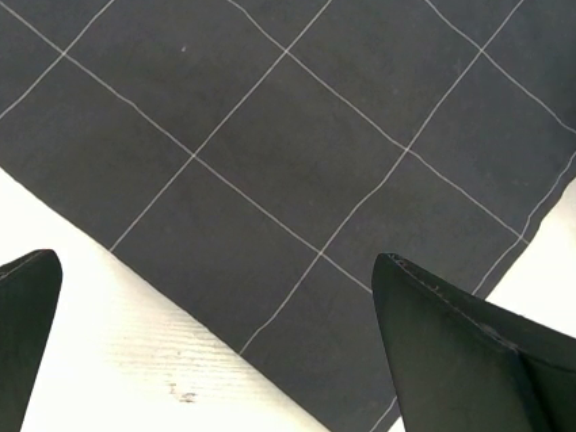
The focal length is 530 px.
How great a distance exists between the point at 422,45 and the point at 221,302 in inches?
8.17

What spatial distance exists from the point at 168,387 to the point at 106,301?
6.4cm

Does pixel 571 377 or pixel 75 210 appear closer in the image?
pixel 571 377

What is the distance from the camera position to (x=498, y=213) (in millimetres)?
361

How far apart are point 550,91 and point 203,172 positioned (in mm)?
242

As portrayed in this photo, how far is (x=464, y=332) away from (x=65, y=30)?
0.280 meters

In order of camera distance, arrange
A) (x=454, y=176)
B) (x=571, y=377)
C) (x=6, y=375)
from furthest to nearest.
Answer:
(x=454, y=176) > (x=6, y=375) > (x=571, y=377)

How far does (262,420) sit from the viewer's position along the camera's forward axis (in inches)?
12.85

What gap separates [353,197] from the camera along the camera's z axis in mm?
335

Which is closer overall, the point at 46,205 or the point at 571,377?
the point at 571,377

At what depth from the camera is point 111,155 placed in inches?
11.65

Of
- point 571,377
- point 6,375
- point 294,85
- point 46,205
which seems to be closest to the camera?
point 571,377

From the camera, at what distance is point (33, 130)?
28.4 cm

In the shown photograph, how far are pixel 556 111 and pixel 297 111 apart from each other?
18.2 centimetres

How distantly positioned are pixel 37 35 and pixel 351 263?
0.229m

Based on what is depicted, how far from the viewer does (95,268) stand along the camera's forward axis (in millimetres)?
298

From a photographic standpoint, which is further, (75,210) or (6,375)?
(75,210)

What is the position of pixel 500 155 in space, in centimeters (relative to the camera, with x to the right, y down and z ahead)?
(13.9, -4.0, 36.2)

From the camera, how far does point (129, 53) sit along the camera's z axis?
29.8 centimetres

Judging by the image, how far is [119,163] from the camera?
0.298 meters

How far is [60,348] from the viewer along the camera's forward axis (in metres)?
0.295

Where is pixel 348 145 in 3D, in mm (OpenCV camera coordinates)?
(37, -44, 334)

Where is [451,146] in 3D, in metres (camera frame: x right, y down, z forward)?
(0.105, -0.045, 0.352)
